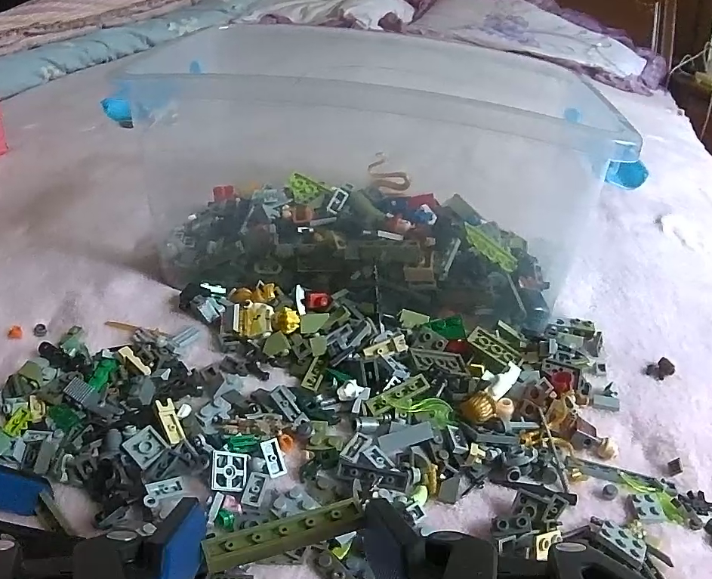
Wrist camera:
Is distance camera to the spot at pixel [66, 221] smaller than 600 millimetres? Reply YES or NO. YES.
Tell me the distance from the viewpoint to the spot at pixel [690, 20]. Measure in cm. The spot at pixel [690, 20] sits about 151 centimetres away.
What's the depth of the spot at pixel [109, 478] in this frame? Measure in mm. Somewhere near 207 millimetres.
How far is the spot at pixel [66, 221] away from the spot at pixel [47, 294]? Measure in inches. They're about 4 inches apart.
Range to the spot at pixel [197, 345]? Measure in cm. Roughly 29 centimetres.
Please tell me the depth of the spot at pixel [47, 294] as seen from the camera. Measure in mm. Close to 321 millimetres.
